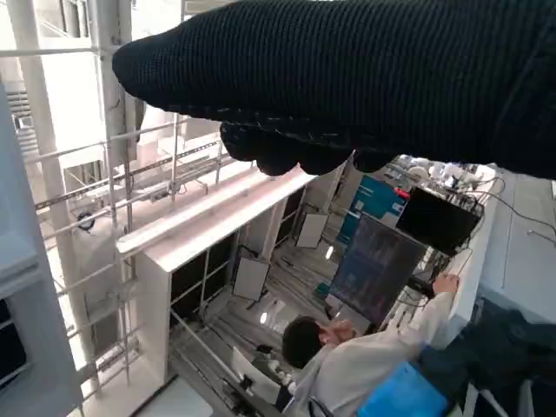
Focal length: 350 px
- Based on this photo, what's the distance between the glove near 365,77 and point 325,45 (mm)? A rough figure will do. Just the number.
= 9
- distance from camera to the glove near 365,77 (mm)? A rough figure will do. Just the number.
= 61
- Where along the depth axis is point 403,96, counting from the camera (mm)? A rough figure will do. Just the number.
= 59
